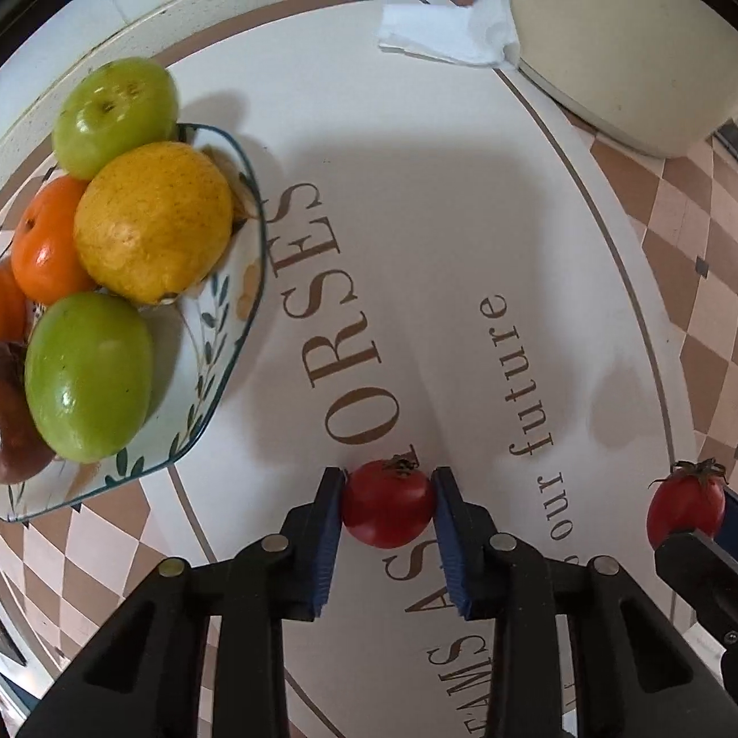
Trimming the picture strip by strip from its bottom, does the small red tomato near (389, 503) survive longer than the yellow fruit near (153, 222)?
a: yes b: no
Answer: b
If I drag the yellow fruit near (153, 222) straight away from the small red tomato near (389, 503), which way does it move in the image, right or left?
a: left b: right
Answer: a
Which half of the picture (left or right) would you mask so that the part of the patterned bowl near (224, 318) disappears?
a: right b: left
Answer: b
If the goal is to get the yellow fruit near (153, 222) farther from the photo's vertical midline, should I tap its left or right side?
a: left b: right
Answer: b
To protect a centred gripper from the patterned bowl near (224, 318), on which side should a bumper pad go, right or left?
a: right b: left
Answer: b
